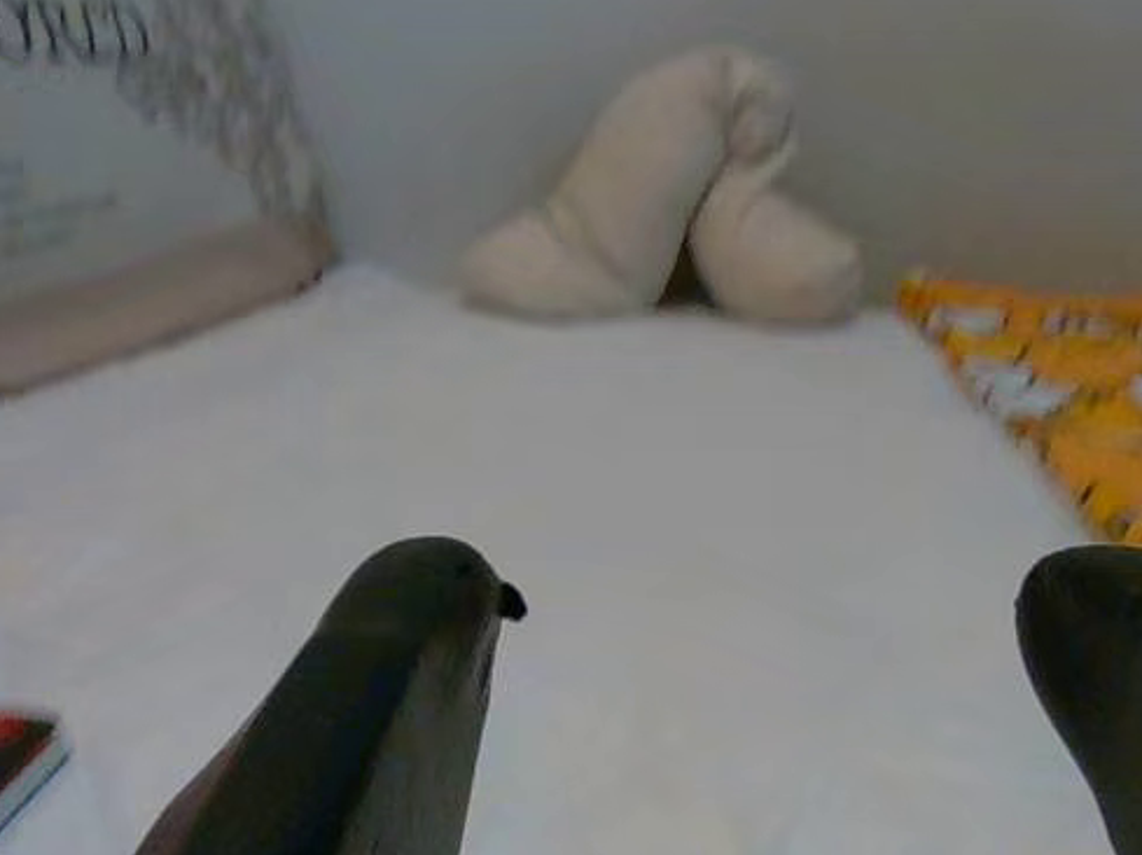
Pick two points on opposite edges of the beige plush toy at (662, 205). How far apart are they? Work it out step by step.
Actual size: about 25.0 cm
Endpoints: (661, 295), (666, 62)
Apparent size = sqrt((666 - 661)^2 + (295 - 62)^2) = 233 px
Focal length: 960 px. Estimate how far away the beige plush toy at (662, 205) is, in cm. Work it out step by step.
Distance = focal length * actual size / apparent size = 960 * 25.0 / 233 = 103.0 cm
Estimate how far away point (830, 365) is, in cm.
92.0
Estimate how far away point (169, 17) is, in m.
0.99
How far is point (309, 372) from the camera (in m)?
0.84
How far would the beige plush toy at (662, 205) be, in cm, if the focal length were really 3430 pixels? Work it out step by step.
Distance = focal length * actual size / apparent size = 3430 * 25.0 / 233 = 368.0 cm
